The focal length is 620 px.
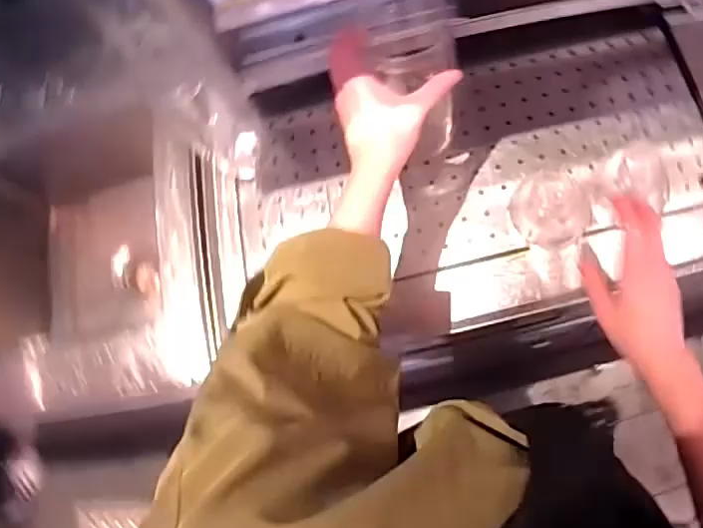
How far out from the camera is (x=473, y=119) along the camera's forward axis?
69.7 centimetres

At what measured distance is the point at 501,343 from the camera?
1.398 meters

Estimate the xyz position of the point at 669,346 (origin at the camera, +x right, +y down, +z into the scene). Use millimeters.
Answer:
(250, 70, 442)

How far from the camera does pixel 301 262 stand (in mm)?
457

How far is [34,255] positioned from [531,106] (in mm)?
973

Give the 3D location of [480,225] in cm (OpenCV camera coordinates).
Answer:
(14.0, -4.2, 65.8)

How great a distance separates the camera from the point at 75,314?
1082 mm

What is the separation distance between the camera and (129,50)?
78.5 centimetres

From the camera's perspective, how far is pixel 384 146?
0.500 metres

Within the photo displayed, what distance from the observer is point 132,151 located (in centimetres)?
110.5

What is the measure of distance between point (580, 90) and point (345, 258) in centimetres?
39.6

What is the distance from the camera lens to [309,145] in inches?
28.79

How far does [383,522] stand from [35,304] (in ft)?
3.424

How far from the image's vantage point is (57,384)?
75.5 centimetres

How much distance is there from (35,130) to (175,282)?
390mm

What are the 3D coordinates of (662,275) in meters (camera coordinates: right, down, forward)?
(0.259, 0.012, 0.472)
